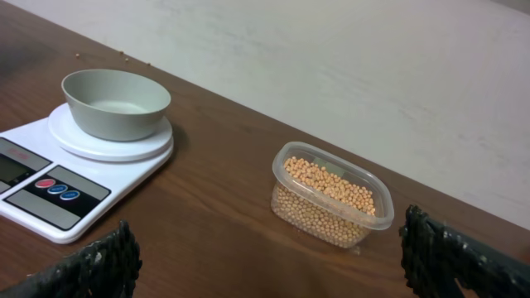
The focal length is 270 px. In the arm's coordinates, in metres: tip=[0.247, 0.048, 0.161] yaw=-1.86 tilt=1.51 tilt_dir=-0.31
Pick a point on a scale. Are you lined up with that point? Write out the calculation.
Scale: at (70, 172)
Where the gripper would land if it went straight down: below the image
Gap right in the image ≈ -0.164 m
Gap up in the image ≈ 0.164 m
Image right, in the arm's axes = (cos(yaw), sin(yaw)) = (cos(-1.86), sin(-1.86)) = (-0.285, -0.958)
Image up, in the arm's axes = (-sin(yaw), cos(yaw)) = (0.958, -0.285)
Move = gap right × image right + gap up × image up = -0.164 × (-0.285, -0.958) + 0.164 × (0.958, -0.285) = (0.204, 0.110) m
New position = tip + move = (0.247, 0.048) + (0.204, 0.110) = (0.451, 0.158) m
Distance to move = √(0.204² + 0.110²) = 0.232 m
Lined up (within 0.02 m)? 0.232 ≥ 0.02, so no
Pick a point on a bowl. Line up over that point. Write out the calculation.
Bowl: at (118, 102)
Where the gripper would land if it went straight down: below the image
Gap right in the image ≈ -0.178 m
Gap up in the image ≈ 0.293 m
Image right, in the arm's axes = (cos(yaw), sin(yaw)) = (cos(-1.86), sin(-1.86)) = (-0.285, -0.958)
Image up, in the arm's axes = (-sin(yaw), cos(yaw)) = (0.958, -0.285)
Move = gap right × image right + gap up × image up = -0.178 × (-0.285, -0.958) + 0.293 × (0.958, -0.285) = (0.331, 0.087) m
New position = tip + move = (0.247, 0.048) + (0.331, 0.087) = (0.578, 0.135) m
Distance to move = √(0.331² + 0.087²) = 0.342 m
Lined up to begin with (within 0.02 m)? 0.342 ≥ 0.02, so no
